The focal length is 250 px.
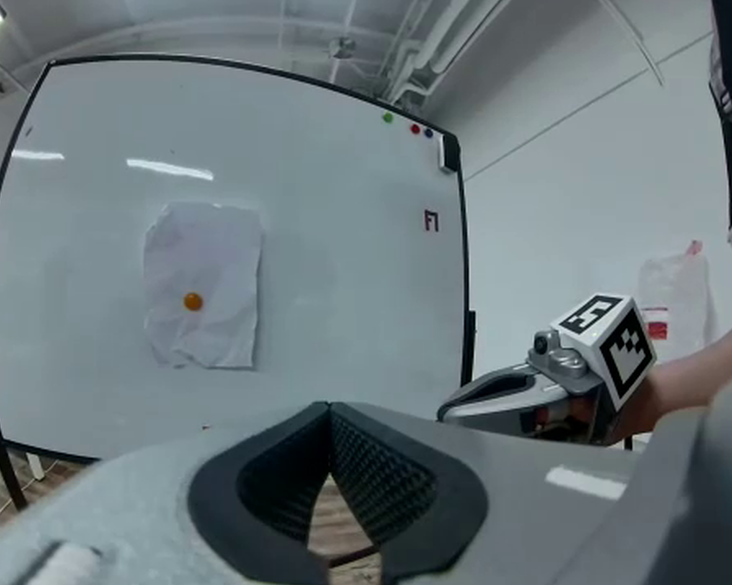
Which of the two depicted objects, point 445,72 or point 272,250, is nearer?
point 272,250

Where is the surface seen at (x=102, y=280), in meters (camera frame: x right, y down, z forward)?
(-0.469, -0.019, 0.295)

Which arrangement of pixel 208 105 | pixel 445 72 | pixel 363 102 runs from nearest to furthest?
pixel 208 105
pixel 363 102
pixel 445 72

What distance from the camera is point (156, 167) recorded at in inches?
13.43

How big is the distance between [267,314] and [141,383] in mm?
280

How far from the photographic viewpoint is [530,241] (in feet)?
4.450

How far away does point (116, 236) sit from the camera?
0.308 m

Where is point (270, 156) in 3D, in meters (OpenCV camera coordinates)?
(-0.199, -0.296, 0.461)

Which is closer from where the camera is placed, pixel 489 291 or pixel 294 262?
pixel 294 262

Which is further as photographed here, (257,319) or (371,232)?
(371,232)

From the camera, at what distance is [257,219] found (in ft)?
1.394

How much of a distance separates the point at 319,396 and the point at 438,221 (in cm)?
56.7

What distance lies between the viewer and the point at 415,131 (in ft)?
2.212

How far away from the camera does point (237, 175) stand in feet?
1.401

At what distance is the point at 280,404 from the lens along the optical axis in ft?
1.520

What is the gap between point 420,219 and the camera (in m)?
0.664

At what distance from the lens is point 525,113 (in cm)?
126.0

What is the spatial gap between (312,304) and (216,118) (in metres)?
0.462

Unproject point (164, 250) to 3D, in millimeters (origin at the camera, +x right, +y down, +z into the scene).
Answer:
(-352, -73, 344)

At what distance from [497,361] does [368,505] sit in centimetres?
175.5

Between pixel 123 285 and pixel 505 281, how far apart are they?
180.3 cm

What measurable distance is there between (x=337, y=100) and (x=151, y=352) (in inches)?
28.67

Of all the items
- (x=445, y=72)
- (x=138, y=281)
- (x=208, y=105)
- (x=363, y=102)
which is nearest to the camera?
(x=138, y=281)
